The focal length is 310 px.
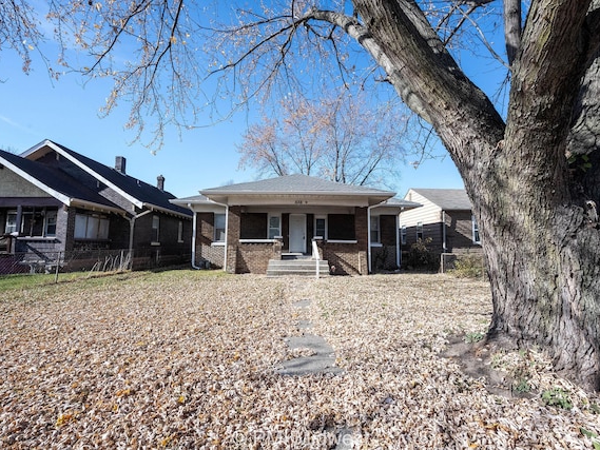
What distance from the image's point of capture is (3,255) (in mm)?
12298

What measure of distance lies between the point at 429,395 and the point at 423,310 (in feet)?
10.6

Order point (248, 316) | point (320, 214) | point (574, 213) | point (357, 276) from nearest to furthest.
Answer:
point (574, 213)
point (248, 316)
point (357, 276)
point (320, 214)

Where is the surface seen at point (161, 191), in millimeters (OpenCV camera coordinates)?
(-10955, -2659, 24909)

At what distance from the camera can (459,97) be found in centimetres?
298

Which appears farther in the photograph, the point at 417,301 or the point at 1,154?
the point at 1,154

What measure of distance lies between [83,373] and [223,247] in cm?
1214

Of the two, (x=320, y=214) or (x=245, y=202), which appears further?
(x=320, y=214)

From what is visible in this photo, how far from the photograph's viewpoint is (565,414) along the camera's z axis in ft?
7.84

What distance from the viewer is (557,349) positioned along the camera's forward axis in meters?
2.82

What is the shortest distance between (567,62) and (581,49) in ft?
0.44

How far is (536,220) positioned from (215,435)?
3.18 meters

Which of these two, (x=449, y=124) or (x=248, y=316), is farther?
(x=248, y=316)

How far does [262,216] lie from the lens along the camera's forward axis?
15448mm

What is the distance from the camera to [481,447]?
6.88 feet

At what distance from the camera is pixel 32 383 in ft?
10.1

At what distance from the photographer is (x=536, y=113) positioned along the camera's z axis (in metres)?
2.48

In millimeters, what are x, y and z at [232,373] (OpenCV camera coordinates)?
(-700, 1542, 3252)

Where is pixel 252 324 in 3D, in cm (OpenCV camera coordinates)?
(-79, 164, 520)

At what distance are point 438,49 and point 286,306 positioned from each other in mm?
5220

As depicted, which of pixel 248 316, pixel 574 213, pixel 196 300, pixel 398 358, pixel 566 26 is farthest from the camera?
pixel 196 300

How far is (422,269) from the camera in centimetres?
1488

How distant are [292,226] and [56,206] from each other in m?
10.4
